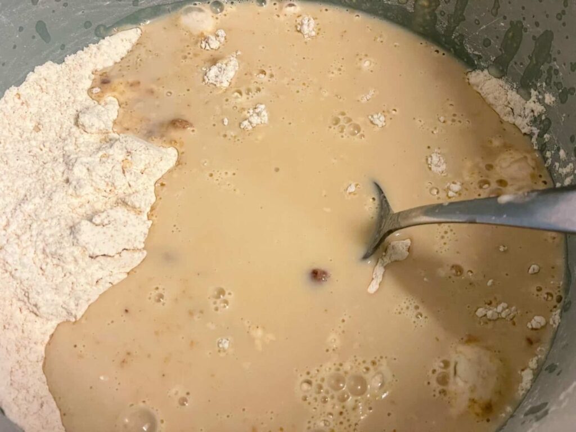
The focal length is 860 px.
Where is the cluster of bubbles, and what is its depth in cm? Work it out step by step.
Position in the image: (440, 378)
Opposite edges: (437, 397), (442, 358)
Apparent span = √((442 − 437)² + (397 − 358)²) = 39 px
Actual span ≈ 1.7 cm
Distance from the camera = focal length × actual span / apparent span = 860 × 1.7 / 39 = 37.5 cm
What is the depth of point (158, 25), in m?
0.46
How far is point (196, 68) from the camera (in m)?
0.45
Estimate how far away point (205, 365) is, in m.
0.38
